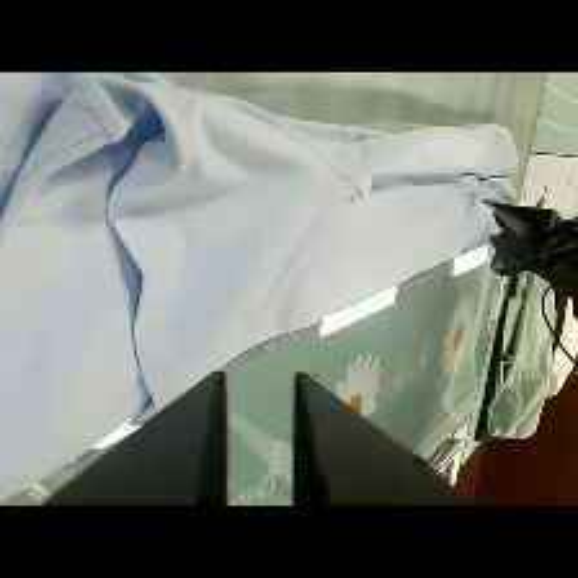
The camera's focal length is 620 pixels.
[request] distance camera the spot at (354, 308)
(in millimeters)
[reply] Around 531 mm.
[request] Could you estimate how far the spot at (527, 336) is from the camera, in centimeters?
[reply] Around 107.5 cm.
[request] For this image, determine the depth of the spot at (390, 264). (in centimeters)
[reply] Around 55.5 cm.
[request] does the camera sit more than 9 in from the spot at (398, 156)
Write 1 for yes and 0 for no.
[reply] 1
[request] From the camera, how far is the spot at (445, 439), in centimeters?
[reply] Around 90.2 cm.
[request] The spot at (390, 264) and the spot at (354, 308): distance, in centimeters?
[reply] Around 5.8 cm.
